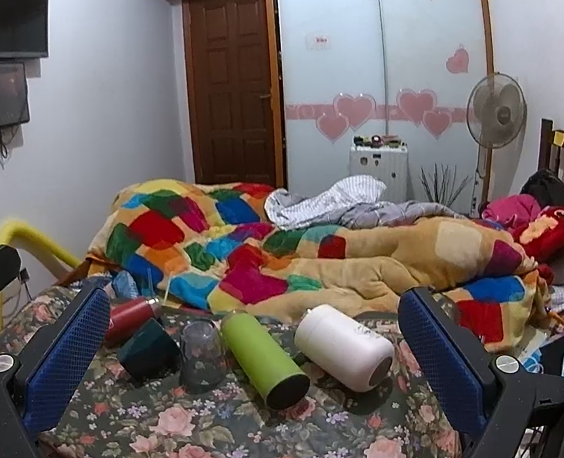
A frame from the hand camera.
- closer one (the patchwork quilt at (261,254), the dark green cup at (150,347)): The dark green cup.
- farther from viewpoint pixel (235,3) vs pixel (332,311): Pixel (235,3).
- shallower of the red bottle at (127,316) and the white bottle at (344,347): The white bottle.
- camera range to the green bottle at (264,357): 443 mm.
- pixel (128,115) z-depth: 2150 mm.
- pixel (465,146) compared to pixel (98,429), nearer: Pixel (98,429).
